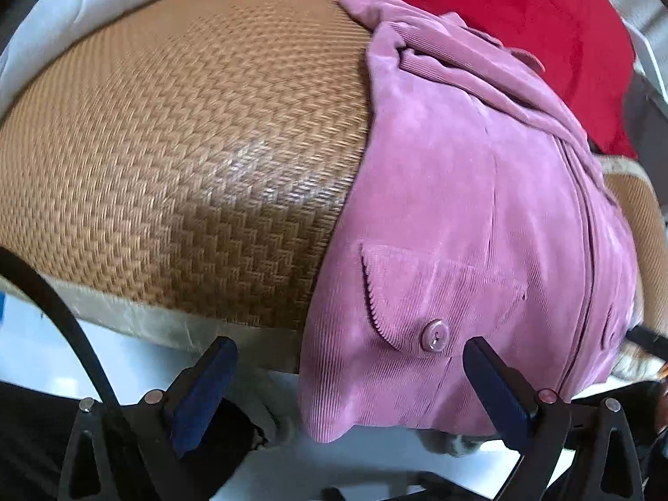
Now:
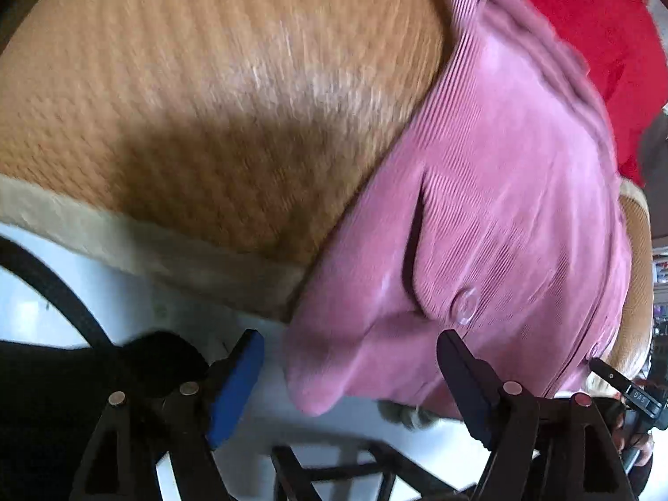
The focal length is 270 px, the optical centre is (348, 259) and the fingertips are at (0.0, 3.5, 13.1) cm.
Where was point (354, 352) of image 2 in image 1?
[348, 387]
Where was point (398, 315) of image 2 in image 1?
[379, 354]
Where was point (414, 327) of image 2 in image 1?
[396, 360]
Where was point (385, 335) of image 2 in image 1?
[375, 370]
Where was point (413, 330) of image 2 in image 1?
[396, 363]
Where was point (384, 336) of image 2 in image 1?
[374, 370]
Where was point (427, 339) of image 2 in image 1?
[414, 368]
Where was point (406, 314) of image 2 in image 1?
[386, 352]
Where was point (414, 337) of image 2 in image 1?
[400, 368]
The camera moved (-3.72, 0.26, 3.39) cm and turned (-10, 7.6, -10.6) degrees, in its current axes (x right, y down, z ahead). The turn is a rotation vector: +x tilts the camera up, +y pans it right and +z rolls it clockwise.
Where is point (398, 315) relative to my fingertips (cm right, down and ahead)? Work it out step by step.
Match in image 1: (379, 354)
Lens distortion: small
With the camera's turn undone = (379, 354) rotated by (10, -7.6, 10.6) degrees = (330, 304)
Parallax in x = 330 - 398 = -68 px
Pixels from centre = 330 - 348 = -18 px
Depth = (focal length · move right - pixels from centre · move ahead) / parallax = (270 · (-3.72) - (-18) · 3.39) / (-68) = (-1004.4 - (-61.02)) / (-68) = -943.38 / (-68) = 13.9 cm
Right of the camera = (x - centre x) · depth / focal length = (398 - 348) · 13.9 / 270 = 2.6 cm
Down from the camera = (y - centre y) · depth / focal length = (315 - 259) · 13.9 / 270 = 2.9 cm
Offset = (right, down, depth) - fingertips = (2.6, 2.9, 13.9) - (0.0, 3.5, 13.1) = (2.6, -0.6, 0.8) cm
Between the fingers? maybe
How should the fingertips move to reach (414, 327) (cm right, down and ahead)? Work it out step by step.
Match in image 1: (396, 360)
Lens distortion: small
With the camera's turn undone = (396, 360) rotated by (10, -7.6, 10.6) degrees = (344, 312)
Parallax in x = 344 - 414 = -70 px
Pixels from centre = 344 - 348 = -4 px
Depth = (focal length · move right - pixels from centre · move ahead) / parallax = (270 · (-3.72) - (-4) · 3.39) / (-70) = (-1004.4 - (-13.56)) / (-70) = -990.84 / (-70) = 14.2 cm
Right of the camera ≈ 3.6 cm
Down from the camera ≈ 3.7 cm
Offset = (right, down, depth) - fingertips = (3.6, 3.7, 14.2) - (0.0, 3.5, 13.1) = (3.6, 0.2, 1.1) cm
Between the fingers? maybe
